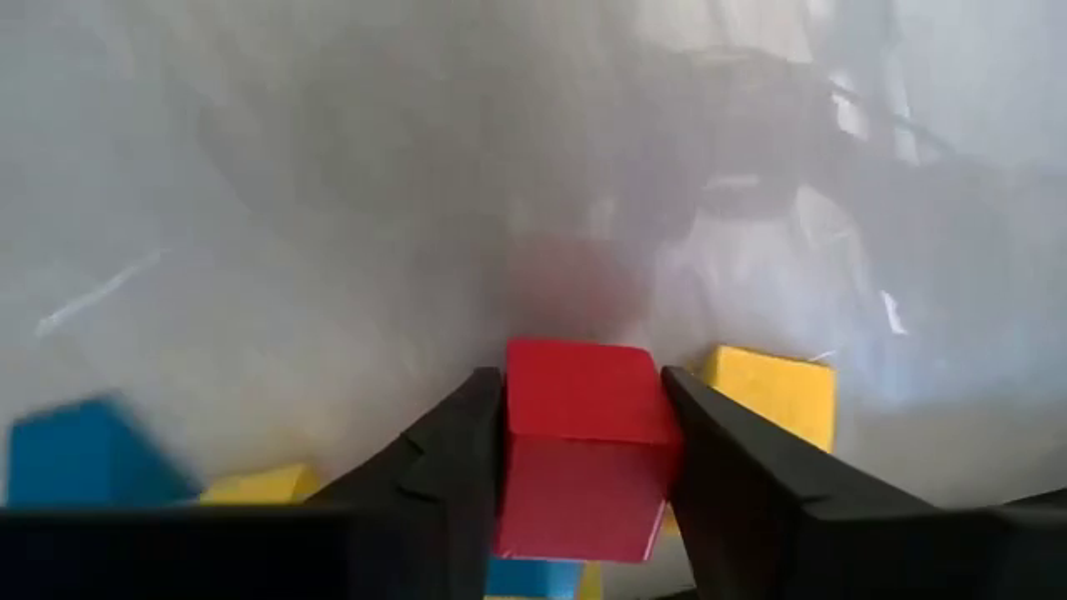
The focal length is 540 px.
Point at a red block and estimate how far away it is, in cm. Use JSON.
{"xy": [594, 435], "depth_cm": 8.6}
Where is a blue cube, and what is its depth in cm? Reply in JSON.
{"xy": [84, 459], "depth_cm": 13.4}
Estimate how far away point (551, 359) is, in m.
0.103
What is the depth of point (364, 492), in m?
0.060
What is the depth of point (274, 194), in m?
0.111
